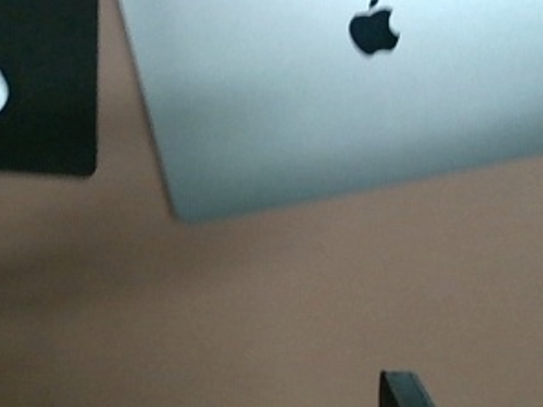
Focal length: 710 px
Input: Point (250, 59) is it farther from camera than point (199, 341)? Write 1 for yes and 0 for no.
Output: 0
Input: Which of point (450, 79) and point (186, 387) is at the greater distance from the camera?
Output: point (186, 387)
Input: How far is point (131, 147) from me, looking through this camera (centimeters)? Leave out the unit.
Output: 47.4
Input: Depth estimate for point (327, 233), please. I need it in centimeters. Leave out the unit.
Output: 49.5
